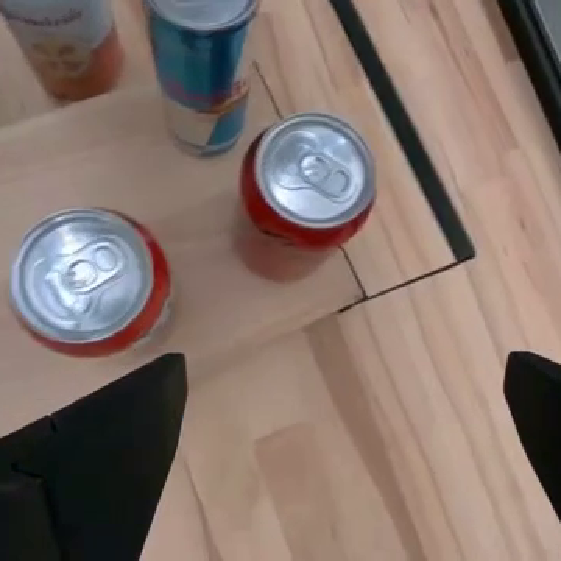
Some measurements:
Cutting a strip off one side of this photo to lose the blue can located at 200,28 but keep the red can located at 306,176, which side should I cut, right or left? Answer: Left
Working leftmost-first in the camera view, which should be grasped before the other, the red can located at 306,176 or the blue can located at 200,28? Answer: The blue can
